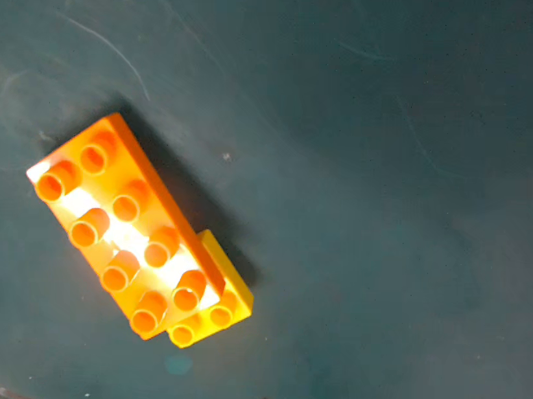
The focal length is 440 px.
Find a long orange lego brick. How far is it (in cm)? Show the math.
Location: (168, 276)
Edge pixels: (71, 139), (210, 336)
Apparent size = sqrt((210 - 71)^2 + (336 - 139)^2) = 241 px
Real size: about 7.6 cm
Distance = focal length * real size / apparent size = 440 * 7.6 / 241 = 13.9 cm
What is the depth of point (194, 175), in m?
0.147
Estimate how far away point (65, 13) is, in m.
0.124
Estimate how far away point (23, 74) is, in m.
0.132
